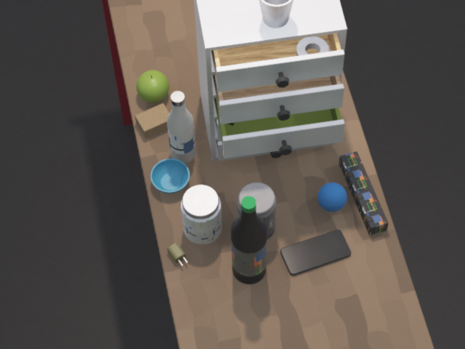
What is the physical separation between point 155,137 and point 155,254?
0.96m

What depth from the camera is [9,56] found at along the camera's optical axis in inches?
159.45

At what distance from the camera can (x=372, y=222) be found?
257.7 centimetres

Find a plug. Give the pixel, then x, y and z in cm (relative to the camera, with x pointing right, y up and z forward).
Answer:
(176, 253), at (-12.4, -17.5, 256.1)

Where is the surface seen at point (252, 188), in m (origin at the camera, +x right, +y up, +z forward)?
(0.044, -0.031, 2.513)

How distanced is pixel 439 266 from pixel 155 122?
1277mm

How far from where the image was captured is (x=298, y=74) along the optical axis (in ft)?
7.79

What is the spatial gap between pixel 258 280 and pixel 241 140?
0.32 metres

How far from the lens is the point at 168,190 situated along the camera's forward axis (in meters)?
2.66

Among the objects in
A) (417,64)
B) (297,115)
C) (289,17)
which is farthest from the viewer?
(417,64)

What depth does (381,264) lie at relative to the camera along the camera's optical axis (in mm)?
2566

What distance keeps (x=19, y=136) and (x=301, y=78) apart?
67.75 inches

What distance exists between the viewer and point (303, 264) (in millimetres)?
2559

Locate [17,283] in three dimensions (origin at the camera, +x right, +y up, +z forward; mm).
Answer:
(-673, -339, 3598)

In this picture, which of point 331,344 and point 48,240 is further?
point 48,240

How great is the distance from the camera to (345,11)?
162.56 inches

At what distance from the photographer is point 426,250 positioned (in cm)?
363.4

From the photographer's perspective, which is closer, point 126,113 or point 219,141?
point 219,141
